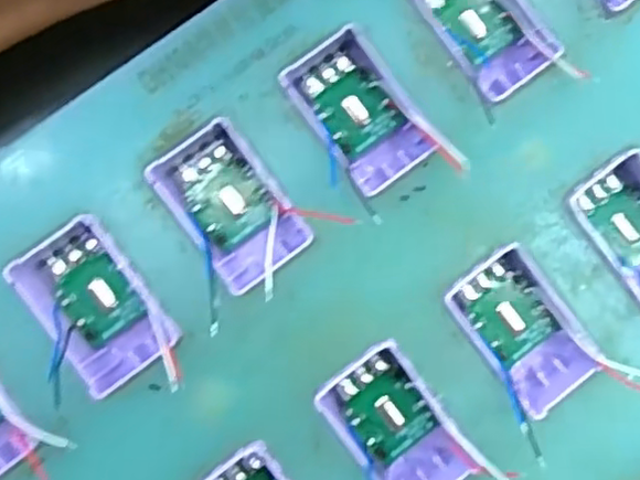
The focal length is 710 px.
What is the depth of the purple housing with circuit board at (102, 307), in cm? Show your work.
Opposite edges: (60, 228), (174, 382)
Real span ≈ 3.8 cm
Span in the image = √((174 − 60)² + (382 − 228)²) = 192 px
Distance = focal length × real span ÷ span in the image = 710 × 3.8 ÷ 192 = 14.1 cm
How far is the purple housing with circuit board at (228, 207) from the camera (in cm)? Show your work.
Opposite edges: (183, 142), (276, 269)
Real span ≈ 3.2 cm
Span in the image = √((276 − 183)² + (269 − 142)²) = 157 px
Distance = focal length × real span ÷ span in the image = 710 × 3.2 ÷ 157 = 14.5 cm
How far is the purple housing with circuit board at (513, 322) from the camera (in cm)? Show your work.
Opposite edges: (475, 266), (570, 393)
Real span ≈ 3.3 cm
Span in the image = √((570 − 475)² + (393 − 266)²) = 159 px
Distance = focal length × real span ÷ span in the image = 710 × 3.3 ÷ 159 = 14.7 cm
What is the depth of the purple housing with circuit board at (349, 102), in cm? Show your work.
Opposite edges: (313, 49), (403, 175)
Real span ≈ 3.2 cm
Span in the image = √((403 − 313)² + (175 − 49)²) = 155 px
Distance = focal length × real span ÷ span in the image = 710 × 3.2 ÷ 155 = 14.7 cm
